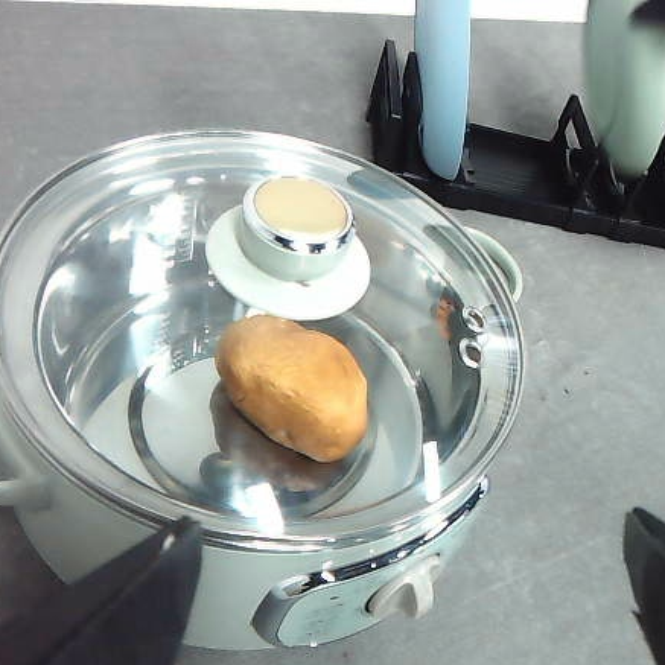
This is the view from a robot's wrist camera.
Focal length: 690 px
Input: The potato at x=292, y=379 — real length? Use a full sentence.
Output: A ruler laid along the potato at x=292, y=379 would read about 8.7 centimeters.
